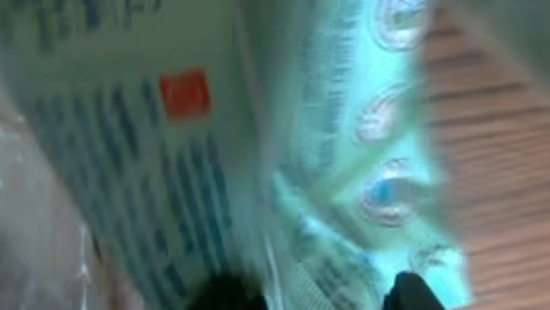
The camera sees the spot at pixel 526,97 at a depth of 0.138 m.
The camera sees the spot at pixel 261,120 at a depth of 0.102 m.
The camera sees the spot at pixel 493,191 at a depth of 0.148 m.
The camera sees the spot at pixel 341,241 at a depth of 0.117 m.
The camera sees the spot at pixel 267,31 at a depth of 0.098 m.
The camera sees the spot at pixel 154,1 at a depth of 0.095 m.
